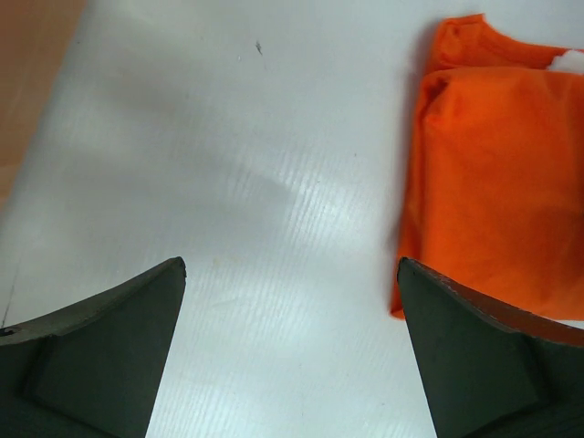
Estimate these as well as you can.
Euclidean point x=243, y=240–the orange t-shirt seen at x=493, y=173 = 18.3 centimetres
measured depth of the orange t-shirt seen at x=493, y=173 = 25.3 centimetres
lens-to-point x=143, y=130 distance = 20.2 centimetres
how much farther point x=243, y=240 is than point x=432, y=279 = 11.8 centimetres
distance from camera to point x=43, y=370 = 6.6 centimetres
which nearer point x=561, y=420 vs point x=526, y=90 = point x=561, y=420
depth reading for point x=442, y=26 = 22.8 centimetres
